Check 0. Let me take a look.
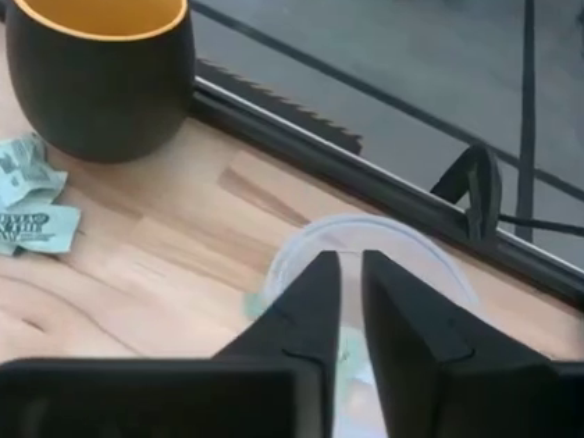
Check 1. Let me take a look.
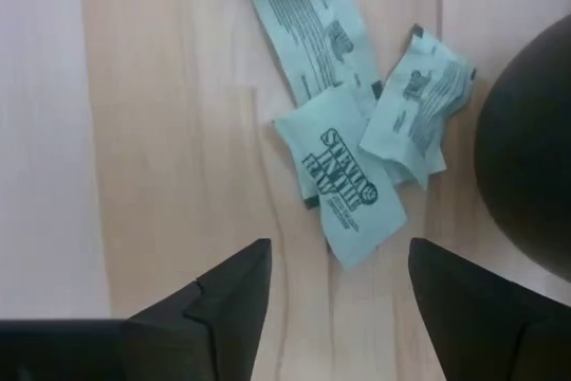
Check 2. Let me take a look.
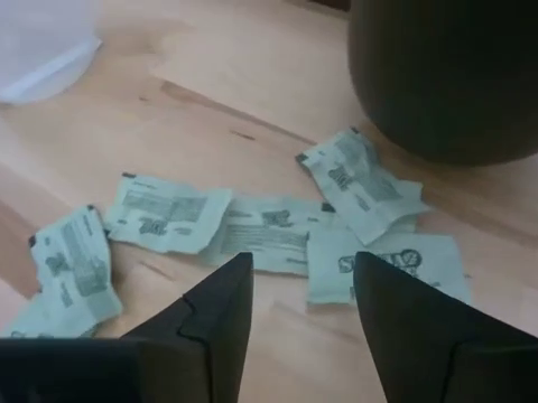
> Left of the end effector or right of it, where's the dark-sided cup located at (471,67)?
right
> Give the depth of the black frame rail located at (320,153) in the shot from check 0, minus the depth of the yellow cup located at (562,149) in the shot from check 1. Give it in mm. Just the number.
246
